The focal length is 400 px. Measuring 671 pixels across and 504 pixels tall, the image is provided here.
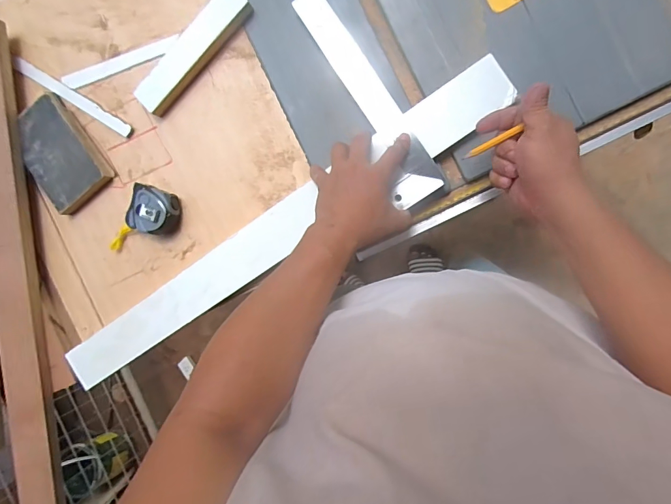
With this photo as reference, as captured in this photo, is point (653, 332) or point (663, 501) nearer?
point (663, 501)

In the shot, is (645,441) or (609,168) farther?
(609,168)

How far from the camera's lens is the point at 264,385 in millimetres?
337

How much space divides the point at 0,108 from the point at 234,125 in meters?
0.334

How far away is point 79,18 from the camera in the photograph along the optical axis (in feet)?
1.912

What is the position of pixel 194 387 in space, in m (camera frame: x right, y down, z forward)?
(-0.111, 0.107, 0.314)

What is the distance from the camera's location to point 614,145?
1.208 meters

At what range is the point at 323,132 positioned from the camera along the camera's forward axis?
0.530m

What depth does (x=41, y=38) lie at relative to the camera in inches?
23.25

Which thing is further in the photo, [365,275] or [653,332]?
[365,275]

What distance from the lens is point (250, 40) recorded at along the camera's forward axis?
541 millimetres

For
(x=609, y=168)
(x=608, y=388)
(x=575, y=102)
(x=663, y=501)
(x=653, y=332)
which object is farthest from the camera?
(x=609, y=168)

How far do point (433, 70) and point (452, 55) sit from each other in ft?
0.090

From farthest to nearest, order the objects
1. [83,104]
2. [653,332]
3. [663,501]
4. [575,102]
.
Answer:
[83,104] > [575,102] > [653,332] > [663,501]

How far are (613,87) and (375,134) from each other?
0.280 meters

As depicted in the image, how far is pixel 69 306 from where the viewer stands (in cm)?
62.0

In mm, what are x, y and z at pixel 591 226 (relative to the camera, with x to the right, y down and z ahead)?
(231, -23, 361)

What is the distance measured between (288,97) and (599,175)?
1.130m

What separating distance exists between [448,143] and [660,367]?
310 millimetres

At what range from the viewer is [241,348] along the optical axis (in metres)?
0.338

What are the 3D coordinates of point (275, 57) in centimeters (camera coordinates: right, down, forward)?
(-8.1, -26.3, 53.7)

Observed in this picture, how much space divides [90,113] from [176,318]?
0.328 metres

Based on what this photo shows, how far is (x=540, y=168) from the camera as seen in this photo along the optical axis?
381 mm
